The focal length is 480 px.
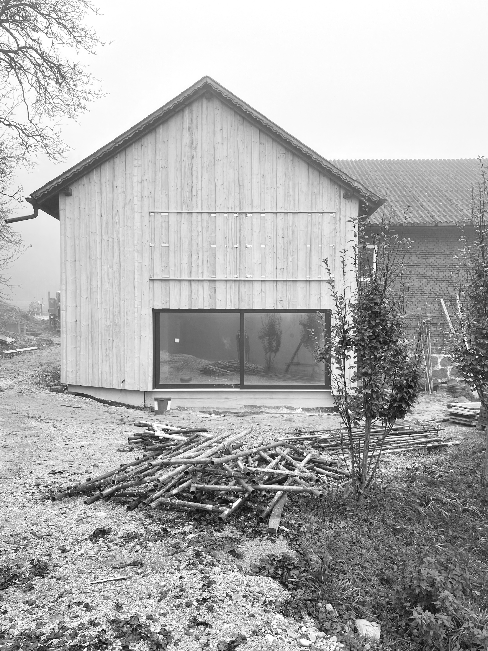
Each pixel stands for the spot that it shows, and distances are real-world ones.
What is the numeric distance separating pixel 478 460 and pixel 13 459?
26.2 feet

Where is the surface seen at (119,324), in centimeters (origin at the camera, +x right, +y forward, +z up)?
(-350, 1338, 2)

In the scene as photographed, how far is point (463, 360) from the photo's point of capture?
6.77 metres

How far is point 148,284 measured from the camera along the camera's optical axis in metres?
13.4

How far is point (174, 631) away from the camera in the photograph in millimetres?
3658

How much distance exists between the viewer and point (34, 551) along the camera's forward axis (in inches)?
191

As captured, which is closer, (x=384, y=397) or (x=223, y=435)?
(x=384, y=397)

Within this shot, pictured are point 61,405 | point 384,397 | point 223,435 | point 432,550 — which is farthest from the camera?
point 61,405

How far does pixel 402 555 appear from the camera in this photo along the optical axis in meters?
4.84

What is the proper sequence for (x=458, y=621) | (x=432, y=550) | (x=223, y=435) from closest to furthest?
(x=458, y=621), (x=432, y=550), (x=223, y=435)

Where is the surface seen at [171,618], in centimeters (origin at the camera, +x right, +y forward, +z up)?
(-58, 380, -233)

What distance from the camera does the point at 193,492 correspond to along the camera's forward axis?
5.84 m

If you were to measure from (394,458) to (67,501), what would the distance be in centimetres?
536

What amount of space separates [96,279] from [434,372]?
1227 cm

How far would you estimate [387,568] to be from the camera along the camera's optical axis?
4.62 meters

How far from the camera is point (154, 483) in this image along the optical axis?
261 inches

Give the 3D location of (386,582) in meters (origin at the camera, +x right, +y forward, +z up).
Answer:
(1.32, 4.40, -2.38)

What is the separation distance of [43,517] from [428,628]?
4311mm

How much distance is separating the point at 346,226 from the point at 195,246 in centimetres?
437

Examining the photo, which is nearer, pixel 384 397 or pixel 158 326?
pixel 384 397

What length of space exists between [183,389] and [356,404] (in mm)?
8025

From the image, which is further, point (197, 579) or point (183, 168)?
point (183, 168)

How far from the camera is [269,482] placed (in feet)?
20.8
